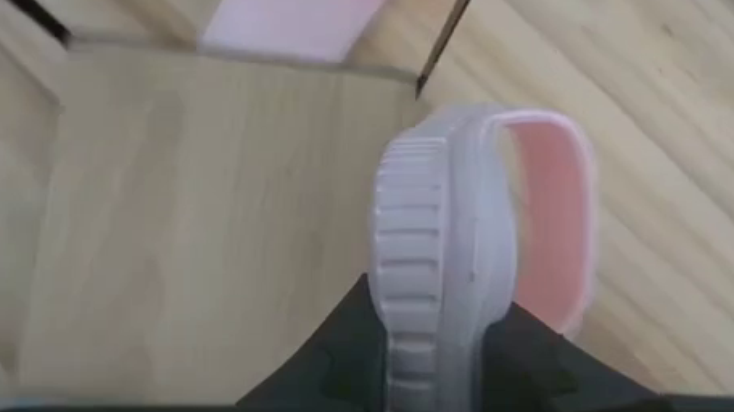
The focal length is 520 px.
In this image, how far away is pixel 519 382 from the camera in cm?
6.8

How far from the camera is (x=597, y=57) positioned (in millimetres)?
358

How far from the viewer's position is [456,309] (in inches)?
3.23

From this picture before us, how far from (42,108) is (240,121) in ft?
0.458

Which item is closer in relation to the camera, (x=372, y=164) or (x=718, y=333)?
(x=372, y=164)

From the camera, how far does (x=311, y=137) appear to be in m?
0.294

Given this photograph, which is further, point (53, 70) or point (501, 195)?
point (53, 70)

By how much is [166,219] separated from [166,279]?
3.2 cm

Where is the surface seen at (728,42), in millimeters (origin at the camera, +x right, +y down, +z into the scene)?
(259, -117, 366)

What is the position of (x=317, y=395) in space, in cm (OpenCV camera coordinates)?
(-0.6, 2.2, 6.0)

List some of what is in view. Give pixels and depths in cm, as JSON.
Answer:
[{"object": "shelf", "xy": [198, 214], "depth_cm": 28.7}, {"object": "pale pink slide", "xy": [482, 222], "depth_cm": 8.6}]

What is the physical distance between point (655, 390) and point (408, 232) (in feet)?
1.118

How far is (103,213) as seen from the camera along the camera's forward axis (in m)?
0.283

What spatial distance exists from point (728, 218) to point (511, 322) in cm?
35.9

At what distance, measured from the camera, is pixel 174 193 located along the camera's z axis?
28.6 centimetres

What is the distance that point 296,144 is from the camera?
29.3 centimetres

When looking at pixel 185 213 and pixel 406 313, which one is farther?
pixel 185 213

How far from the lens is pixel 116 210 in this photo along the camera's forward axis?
0.930 feet
